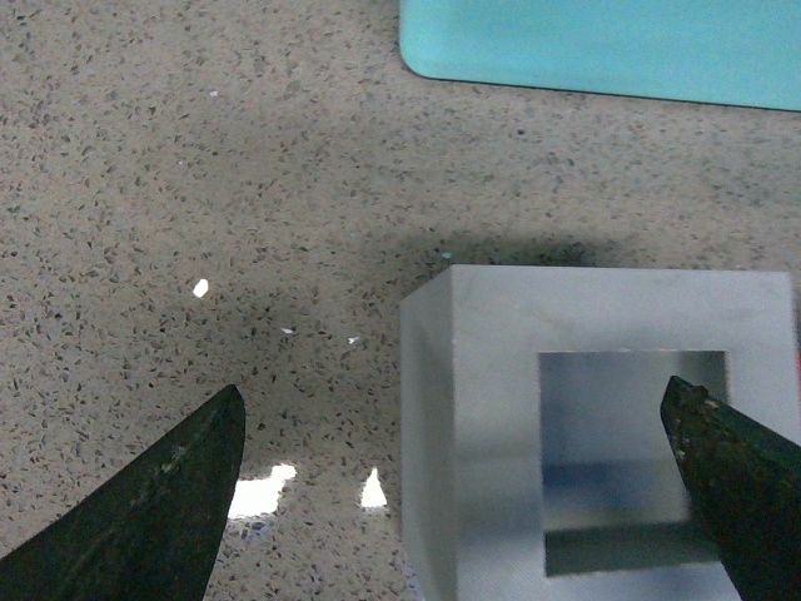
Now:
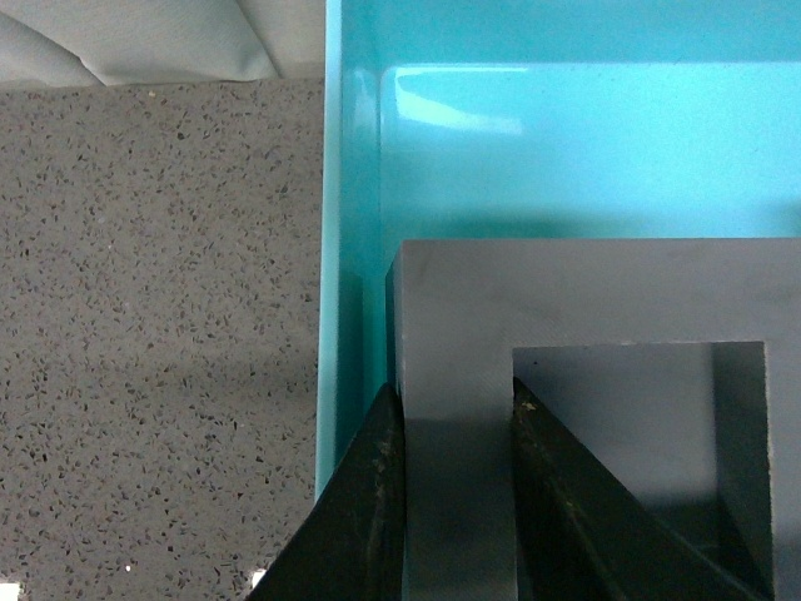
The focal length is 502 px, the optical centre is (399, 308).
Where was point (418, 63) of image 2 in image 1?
out of view
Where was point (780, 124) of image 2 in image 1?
out of view
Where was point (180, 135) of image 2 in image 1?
out of view
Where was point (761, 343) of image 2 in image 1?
moved
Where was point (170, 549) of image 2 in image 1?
[191, 28]
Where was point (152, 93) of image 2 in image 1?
out of view
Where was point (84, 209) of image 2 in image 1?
out of view
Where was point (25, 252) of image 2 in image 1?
out of view
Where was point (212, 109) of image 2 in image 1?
out of view
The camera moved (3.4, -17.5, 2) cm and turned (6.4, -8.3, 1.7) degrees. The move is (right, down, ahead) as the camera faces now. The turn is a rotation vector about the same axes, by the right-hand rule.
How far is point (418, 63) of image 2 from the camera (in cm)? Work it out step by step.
In image 1: out of view, so can't triangulate
Depth ≈ 22.5 cm
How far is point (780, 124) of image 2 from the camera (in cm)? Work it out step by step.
In image 1: out of view, so can't triangulate
Depth ≈ 22.7 cm
